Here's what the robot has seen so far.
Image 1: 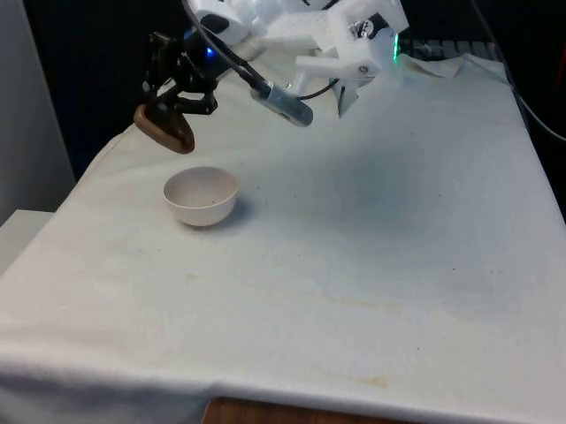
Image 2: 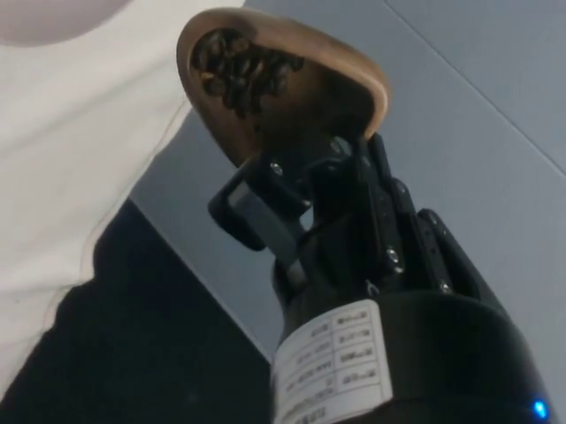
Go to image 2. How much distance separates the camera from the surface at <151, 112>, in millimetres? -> 486 mm.
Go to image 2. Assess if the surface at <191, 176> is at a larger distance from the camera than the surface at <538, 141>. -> Yep.
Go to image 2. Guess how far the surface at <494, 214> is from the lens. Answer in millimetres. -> 1107 mm.
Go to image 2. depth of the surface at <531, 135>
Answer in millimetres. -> 1064 mm.
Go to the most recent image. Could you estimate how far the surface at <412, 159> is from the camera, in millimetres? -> 1149 mm.
